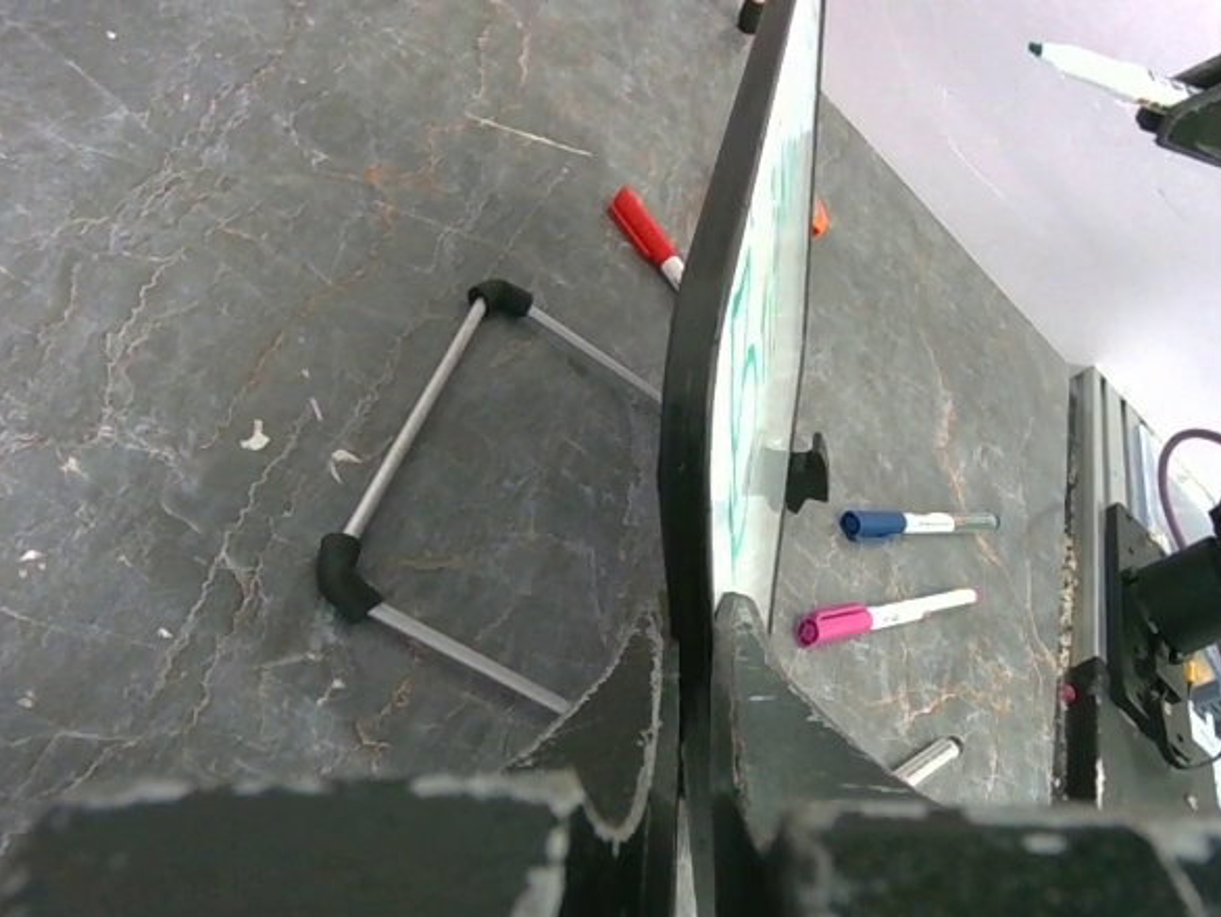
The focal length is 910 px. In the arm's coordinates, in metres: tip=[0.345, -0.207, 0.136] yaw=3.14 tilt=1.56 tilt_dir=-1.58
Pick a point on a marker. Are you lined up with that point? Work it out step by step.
Marker: pixel (1130, 82)
Spot straight below the gripper: (413, 832)
Error right in the picture ≈ 0.119 m
Error up in the picture ≈ 0.204 m
Picture right, in the arm's axes = (cos(yaw), sin(yaw)) = (cos(3.14), sin(3.14)) = (-1.000, 0.002)
Picture up, in the arm's axes = (-sin(yaw), cos(yaw)) = (-0.002, -1.000)
Move = error right * picture right + error up * picture up = 0.119 * (-1.000, 0.002) + 0.204 * (-0.002, -1.000) = (-0.119, -0.204) m
Goal = tip + move = (0.345, -0.207) + (-0.119, -0.204) = (0.226, -0.411) m
Distance to move = sqrt((-0.119)^2 + (-0.204)^2) = 0.236 m
Lined up (within 0.02 m)? 0.236 >= 0.02, so no
